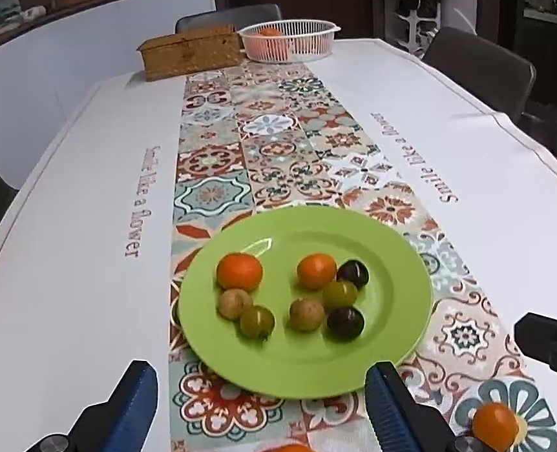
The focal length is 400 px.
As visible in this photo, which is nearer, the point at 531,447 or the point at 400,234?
the point at 531,447

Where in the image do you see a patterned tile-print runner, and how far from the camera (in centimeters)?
(260, 138), 61.7 centimeters

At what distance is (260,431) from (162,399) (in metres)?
0.084

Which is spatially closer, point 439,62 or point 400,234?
point 400,234

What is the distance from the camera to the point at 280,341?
0.314 metres

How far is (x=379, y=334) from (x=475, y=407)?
0.098 metres

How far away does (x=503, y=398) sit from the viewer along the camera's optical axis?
25.3cm

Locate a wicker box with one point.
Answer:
(190,51)

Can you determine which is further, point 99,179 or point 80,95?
point 80,95

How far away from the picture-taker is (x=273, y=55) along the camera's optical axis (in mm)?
956

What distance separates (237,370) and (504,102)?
700mm

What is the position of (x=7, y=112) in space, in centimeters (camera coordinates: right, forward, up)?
(-105.3, 125.8, 47.8)

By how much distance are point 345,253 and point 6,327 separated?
373mm

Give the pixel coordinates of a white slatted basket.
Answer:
[318,33]

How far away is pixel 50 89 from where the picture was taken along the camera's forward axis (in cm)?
167.6

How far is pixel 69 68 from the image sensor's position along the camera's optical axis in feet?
5.641

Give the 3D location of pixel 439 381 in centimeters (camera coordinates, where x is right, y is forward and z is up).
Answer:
(12.7, 27.4, -11.8)

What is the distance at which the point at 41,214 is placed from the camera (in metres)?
0.519

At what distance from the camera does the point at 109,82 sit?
105.6 centimetres

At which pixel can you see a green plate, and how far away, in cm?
(304, 363), 28.9 cm

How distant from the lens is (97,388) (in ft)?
0.955
